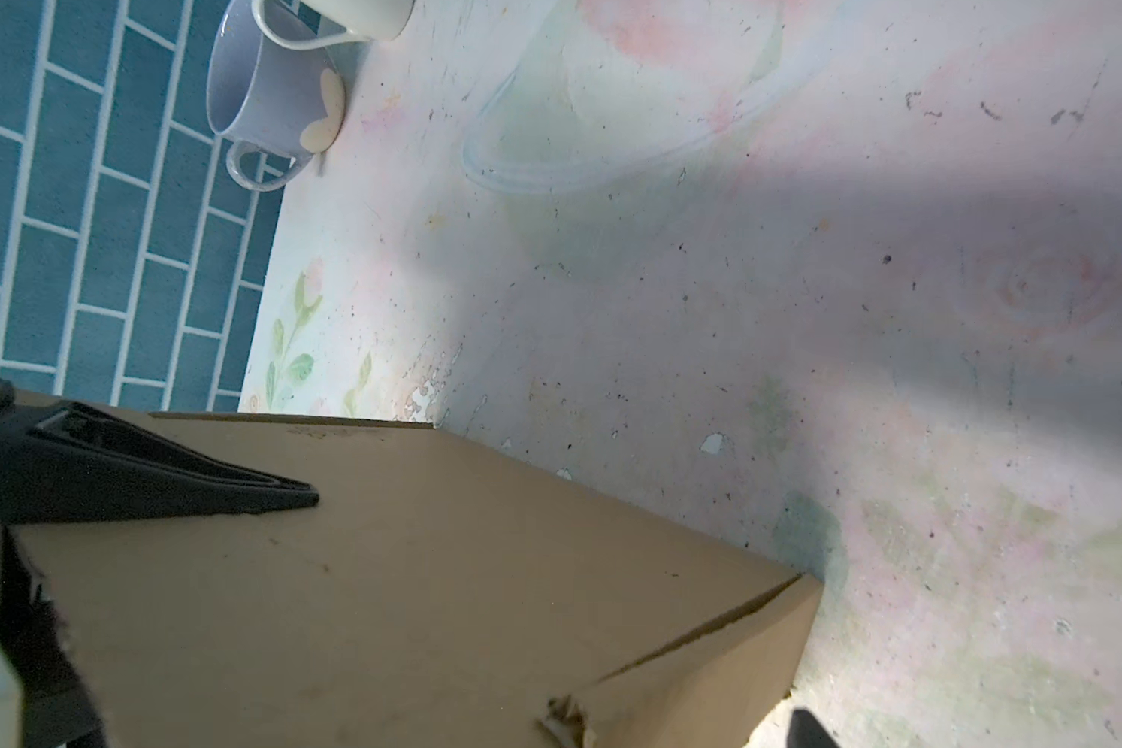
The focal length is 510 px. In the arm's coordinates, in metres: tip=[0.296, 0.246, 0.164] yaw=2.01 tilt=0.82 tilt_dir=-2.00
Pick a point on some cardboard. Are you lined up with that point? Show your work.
Cardboard: pixel (324, 664)
Where the gripper would land if lowered straight down: (629, 740)
Offset right in the image ≈ -0.048 m
Offset up in the image ≈ 0.013 m
Image right, in the arm's axes = (cos(yaw), sin(yaw)) = (cos(2.01), sin(2.01)) = (-0.425, 0.905)
Image up, in the arm's axes = (-sin(yaw), cos(yaw)) = (-0.905, -0.425)
Move = offset right * image right + offset up * image up = -0.048 * (-0.425, 0.905) + 0.013 * (-0.905, -0.425) = (0.009, -0.049) m
Goal = tip + move = (0.296, 0.246) + (0.009, -0.049) = (0.305, 0.197) m
Length of the move = sqrt(0.009^2 + (-0.049)^2) = 0.050 m
Lined up (within 0.02 m)? 0.050 >= 0.02, so no
